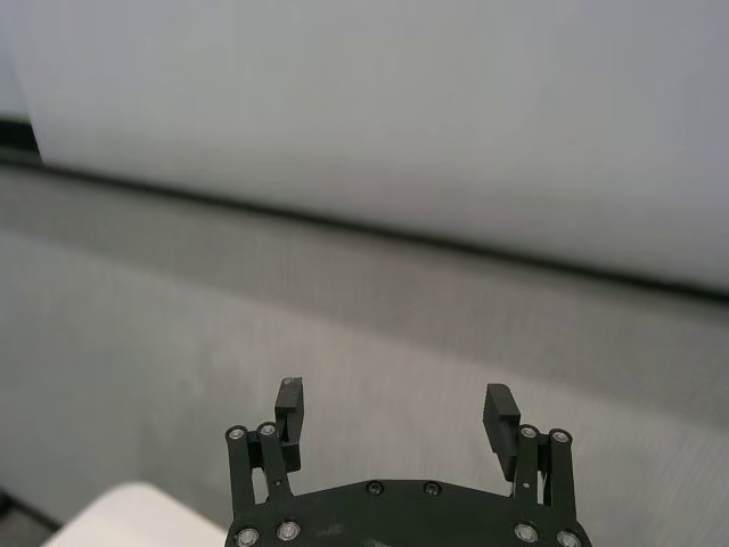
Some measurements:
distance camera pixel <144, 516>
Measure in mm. 568 mm
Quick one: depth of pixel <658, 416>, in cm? 36.4 cm
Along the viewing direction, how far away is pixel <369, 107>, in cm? 35.5 cm
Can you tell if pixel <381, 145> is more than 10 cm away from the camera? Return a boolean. true
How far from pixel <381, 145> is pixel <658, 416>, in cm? 31.7 cm
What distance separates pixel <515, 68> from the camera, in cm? 29.7 cm
